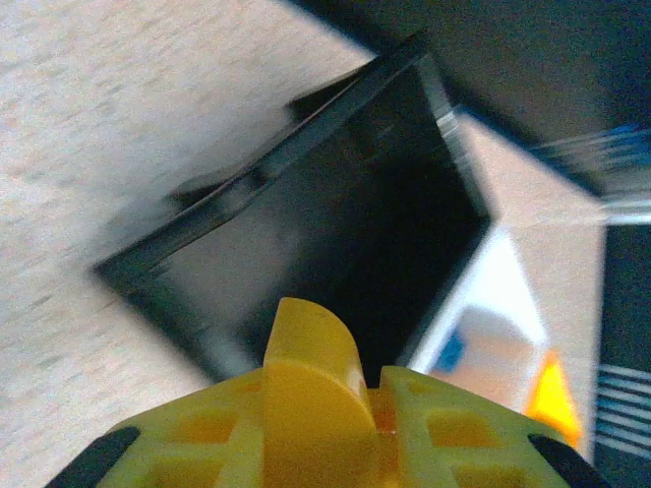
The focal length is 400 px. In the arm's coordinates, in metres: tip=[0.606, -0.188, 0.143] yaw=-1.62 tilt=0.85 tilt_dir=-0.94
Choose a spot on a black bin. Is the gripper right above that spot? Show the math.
Black bin: pixel (336, 214)
Going straight down, the gripper lands at: (187, 331)
Gap right in the picture ≈ 0.110 m
Gap up in the picture ≈ 0.057 m
Picture right, in the arm's axes = (cos(yaw), sin(yaw)) = (cos(-1.62), sin(-1.62)) = (-0.049, -0.999)
Picture up, in the arm's axes = (-sin(yaw), cos(yaw)) = (0.999, -0.049)
Move = gap right * picture right + gap up * picture up = 0.110 * (-0.049, -0.999) + 0.057 * (0.999, -0.049) = (0.052, -0.113) m
Target = tip + move = (0.606, -0.188) + (0.052, -0.113) = (0.658, -0.301) m
Distance to move = sqrt(0.052^2 + (-0.113)^2) = 0.124 m
Lined up (within 0.02 m)? 0.124 >= 0.02, so no
